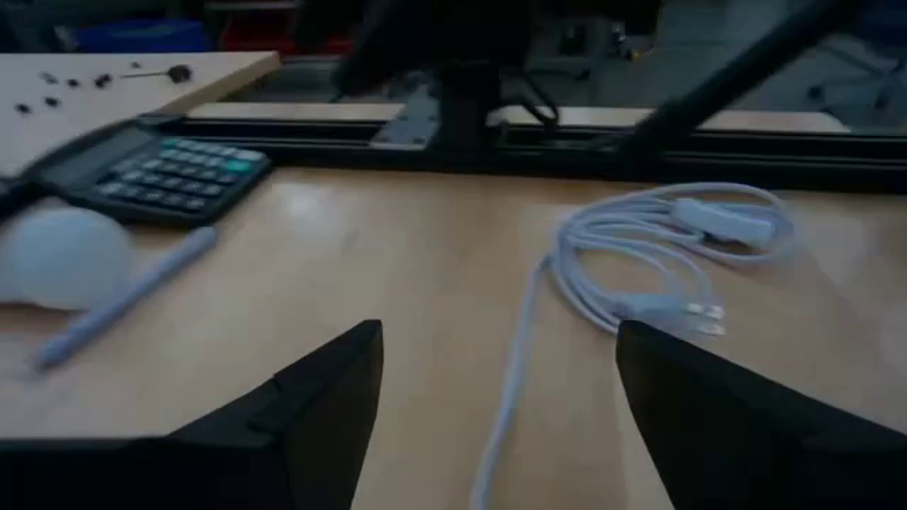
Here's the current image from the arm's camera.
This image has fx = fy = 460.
### If they were matching objects, which would take up fewer pixels in this wrist-camera shot, the calculator @ x=156, y=179 or the pen @ x=87, y=327?
the calculator

### Were the photo reflected across its vertical midline, where would the calculator @ x=156, y=179 end up, right or left?
right

### To slide the calculator @ x=156, y=179 away from the centre of the photo, which side of it should I push, left or right?
right

